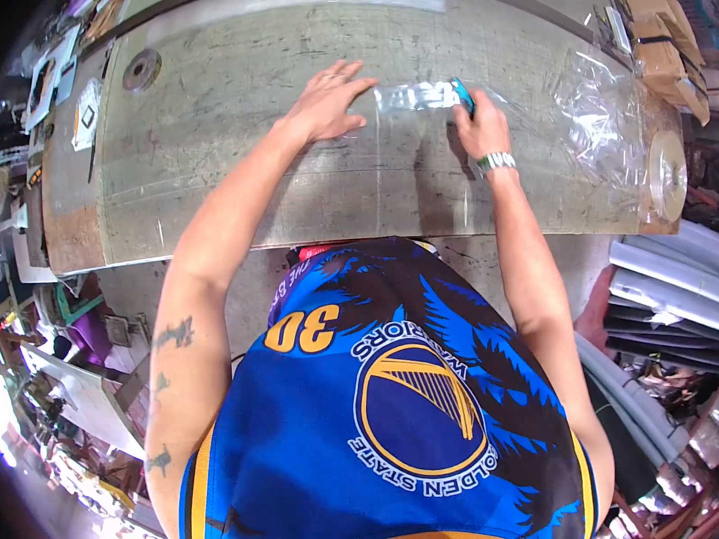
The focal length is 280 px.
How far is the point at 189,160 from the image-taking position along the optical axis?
0.407 meters

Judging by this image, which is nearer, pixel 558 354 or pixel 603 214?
pixel 558 354

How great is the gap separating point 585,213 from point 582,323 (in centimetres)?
183.3

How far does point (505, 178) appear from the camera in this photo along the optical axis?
1.046 feet

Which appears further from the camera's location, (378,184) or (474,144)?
(378,184)

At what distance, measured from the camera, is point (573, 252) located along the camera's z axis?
1404 mm

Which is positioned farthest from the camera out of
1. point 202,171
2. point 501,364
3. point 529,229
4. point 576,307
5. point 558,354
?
point 576,307

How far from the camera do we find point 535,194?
0.483m

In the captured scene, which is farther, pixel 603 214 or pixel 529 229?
pixel 603 214

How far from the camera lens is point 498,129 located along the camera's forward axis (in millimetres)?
317

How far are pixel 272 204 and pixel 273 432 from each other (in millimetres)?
380

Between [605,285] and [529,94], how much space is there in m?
2.036

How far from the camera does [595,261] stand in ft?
4.721

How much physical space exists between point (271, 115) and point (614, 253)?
2.229 m

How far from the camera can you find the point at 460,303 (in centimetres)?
28.7

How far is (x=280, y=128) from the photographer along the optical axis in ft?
0.997

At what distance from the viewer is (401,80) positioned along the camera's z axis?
40.0 cm

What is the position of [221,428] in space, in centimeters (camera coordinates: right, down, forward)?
(-9.7, 10.7, 14.9)

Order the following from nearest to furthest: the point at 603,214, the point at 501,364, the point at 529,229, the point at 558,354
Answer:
the point at 501,364
the point at 558,354
the point at 529,229
the point at 603,214

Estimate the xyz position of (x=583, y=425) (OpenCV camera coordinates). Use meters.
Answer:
(0.218, 0.160, 0.174)

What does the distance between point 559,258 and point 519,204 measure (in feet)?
4.958

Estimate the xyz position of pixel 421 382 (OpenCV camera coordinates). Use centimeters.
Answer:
(4.2, 7.9, 17.7)

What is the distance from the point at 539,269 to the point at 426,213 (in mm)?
234
